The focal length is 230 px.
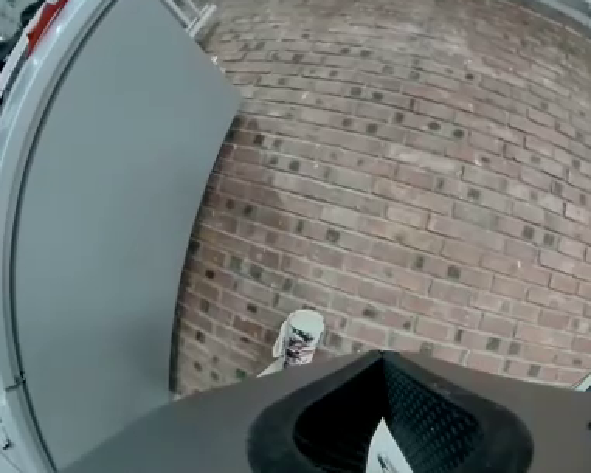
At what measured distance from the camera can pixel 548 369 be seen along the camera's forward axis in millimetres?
365

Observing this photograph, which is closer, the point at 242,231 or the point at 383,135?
the point at 383,135

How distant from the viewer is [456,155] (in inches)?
21.04

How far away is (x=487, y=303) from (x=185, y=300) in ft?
3.196

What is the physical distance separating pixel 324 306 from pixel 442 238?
38.2 centimetres

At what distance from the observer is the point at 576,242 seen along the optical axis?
0.363m

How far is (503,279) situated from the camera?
0.458 meters

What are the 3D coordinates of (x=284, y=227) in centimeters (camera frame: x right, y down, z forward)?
(-3.3, -2.7, 71.2)

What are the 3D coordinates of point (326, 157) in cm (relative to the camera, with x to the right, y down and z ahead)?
(8.4, -23.6, 68.1)

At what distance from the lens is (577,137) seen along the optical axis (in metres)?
0.363

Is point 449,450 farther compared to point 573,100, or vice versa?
point 573,100

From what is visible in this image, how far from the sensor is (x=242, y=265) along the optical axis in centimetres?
75.7

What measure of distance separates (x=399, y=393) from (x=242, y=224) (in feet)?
2.377

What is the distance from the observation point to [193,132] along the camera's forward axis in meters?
0.635

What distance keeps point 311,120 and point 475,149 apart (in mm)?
515

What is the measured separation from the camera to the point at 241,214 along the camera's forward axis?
0.773 meters

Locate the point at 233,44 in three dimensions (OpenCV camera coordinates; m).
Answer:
(-0.326, -0.818, 0.899)

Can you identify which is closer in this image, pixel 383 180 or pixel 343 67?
pixel 383 180

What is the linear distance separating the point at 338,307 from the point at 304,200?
32.3 centimetres

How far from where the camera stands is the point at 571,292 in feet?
1.176

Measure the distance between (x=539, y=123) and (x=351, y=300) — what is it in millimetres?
828
